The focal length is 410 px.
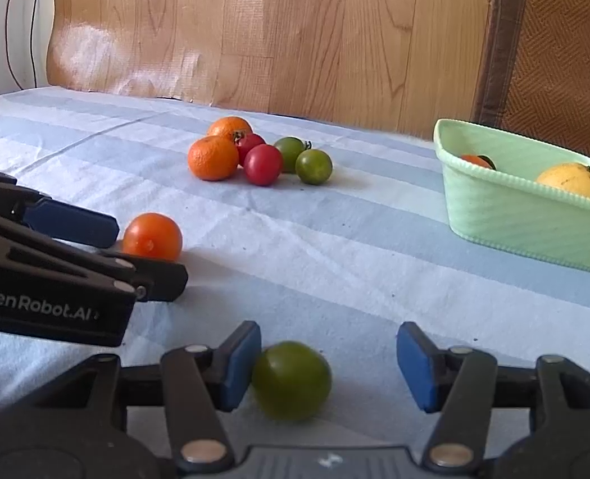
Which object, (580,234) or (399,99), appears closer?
(580,234)

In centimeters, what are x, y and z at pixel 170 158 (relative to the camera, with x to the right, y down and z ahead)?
(-10.8, -7.0, 34.7)

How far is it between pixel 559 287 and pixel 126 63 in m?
0.678

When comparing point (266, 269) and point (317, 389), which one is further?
point (266, 269)

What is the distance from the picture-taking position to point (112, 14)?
601 mm

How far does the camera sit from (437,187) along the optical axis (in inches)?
13.57

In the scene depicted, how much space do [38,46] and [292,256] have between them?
2.641ft

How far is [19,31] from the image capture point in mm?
662

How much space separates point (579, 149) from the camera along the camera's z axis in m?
0.427

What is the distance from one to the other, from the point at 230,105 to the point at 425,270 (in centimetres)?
44.8

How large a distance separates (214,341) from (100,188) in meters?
0.177

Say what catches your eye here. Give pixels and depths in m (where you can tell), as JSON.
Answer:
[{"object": "green tomato", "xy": [291, 379], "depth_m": 0.115}, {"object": "yellow citrus", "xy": [572, 181]}, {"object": "small orange-red fruit", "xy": [475, 160]}, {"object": "pale green basket", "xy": [534, 225], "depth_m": 0.229}]

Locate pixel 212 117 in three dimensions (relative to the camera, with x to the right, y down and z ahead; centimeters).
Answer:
(-10.4, -15.0, 49.9)

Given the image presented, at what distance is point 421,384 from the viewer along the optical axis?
0.316 ft

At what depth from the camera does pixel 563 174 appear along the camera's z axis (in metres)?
0.242

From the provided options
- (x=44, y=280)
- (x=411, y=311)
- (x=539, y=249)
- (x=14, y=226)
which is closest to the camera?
(x=44, y=280)

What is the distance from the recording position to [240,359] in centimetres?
11.0

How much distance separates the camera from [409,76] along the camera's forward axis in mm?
482
